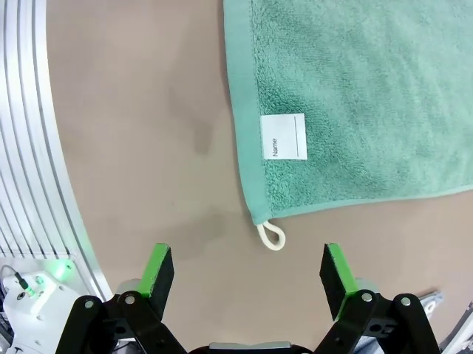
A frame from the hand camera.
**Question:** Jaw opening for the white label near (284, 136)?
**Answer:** It's about 3.1 cm across.

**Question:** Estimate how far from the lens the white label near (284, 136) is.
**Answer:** The camera is 18.8 cm from the white label near (284, 136).

